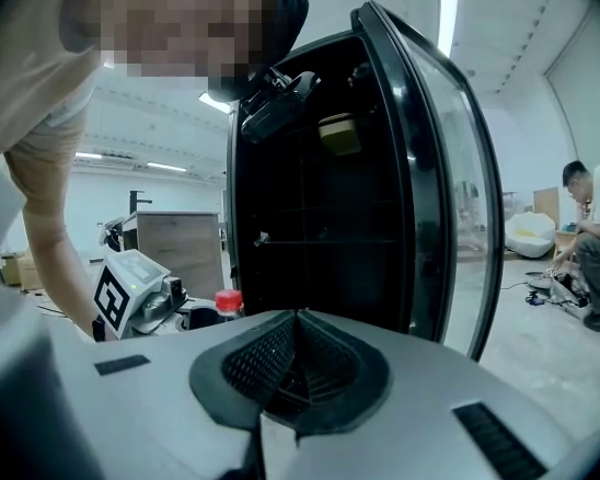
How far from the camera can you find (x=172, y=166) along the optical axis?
151.53 inches

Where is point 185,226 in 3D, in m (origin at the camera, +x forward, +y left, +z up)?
(0.834, 0.657, 0.071)

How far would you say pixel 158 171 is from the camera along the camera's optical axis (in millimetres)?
4004

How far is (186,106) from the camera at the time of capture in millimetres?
2099

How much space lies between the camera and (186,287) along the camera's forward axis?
0.82 m

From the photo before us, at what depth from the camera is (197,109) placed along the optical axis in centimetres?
224.5

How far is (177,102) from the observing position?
1.92 meters

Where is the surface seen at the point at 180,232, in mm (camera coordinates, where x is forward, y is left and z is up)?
(804, 670, 31)

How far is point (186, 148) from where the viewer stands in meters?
3.56

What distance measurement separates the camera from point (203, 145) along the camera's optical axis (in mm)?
3584

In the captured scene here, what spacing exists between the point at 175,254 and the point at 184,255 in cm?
5.5
